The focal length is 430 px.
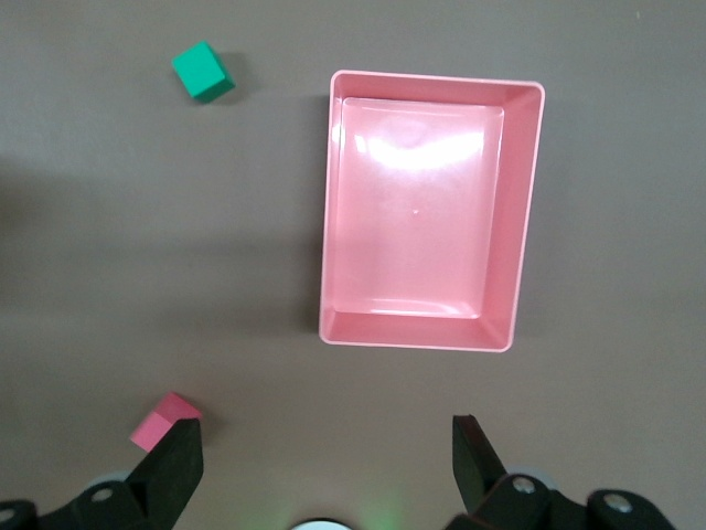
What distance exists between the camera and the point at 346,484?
68.9 cm

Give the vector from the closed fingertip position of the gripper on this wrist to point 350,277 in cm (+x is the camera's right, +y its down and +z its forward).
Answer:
(0.3, -4.4, 45.3)

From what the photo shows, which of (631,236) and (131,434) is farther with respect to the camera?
(131,434)

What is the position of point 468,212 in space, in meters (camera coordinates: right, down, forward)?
(0.157, -0.076, 0.596)

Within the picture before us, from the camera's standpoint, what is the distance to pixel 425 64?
55.6cm

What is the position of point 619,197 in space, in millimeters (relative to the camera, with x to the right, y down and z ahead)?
(368, -97, 591)

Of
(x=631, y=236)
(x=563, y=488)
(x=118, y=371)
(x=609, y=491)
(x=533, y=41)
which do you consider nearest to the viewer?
(x=609, y=491)

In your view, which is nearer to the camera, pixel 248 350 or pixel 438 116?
pixel 438 116

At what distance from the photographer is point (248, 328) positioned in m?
0.633

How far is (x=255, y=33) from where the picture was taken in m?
0.547

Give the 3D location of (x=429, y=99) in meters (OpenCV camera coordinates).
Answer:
(0.097, -0.218, 0.557)

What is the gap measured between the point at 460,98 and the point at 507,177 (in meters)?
0.118

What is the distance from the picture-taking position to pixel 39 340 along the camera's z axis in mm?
636

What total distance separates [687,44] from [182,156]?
0.681 m

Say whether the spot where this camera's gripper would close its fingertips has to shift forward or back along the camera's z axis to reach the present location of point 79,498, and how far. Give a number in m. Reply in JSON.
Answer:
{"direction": "back", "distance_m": 0.061}

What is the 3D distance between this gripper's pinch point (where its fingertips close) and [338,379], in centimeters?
49.9

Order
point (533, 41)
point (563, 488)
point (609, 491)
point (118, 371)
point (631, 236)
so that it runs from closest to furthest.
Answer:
1. point (609, 491)
2. point (533, 41)
3. point (631, 236)
4. point (118, 371)
5. point (563, 488)

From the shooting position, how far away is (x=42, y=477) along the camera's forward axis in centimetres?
68.6

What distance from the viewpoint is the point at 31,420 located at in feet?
2.179

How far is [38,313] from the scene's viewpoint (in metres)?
0.627

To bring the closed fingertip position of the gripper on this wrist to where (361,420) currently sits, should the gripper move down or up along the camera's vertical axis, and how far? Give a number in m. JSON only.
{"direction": "down", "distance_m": 0.179}

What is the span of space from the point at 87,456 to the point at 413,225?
63.1 centimetres

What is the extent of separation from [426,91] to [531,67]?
15.5 cm

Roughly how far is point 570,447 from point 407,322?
349 mm

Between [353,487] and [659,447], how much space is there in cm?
49.2

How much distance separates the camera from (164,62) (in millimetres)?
554

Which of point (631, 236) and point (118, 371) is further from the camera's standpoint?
point (118, 371)
